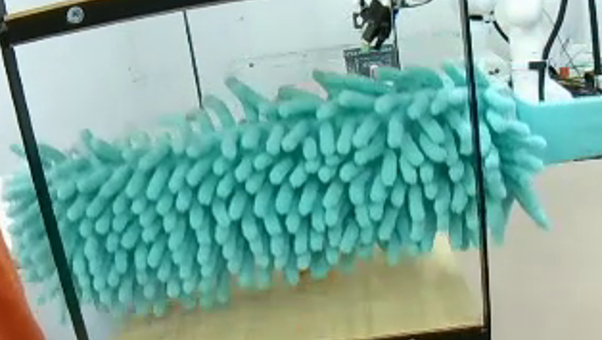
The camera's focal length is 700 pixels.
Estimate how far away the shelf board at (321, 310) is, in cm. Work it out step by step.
True size ≈ 19.7 cm
Endpoints: (112, 339), (478, 290)
Size in pixels = √((478 − 112)² + (339 − 290)²) = 369 px
Depth = focal length × true size / size in pixels = 700 × 19.7 / 369 = 37.4 cm
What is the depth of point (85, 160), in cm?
34.8
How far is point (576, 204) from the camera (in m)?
0.89
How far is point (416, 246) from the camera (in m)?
0.34
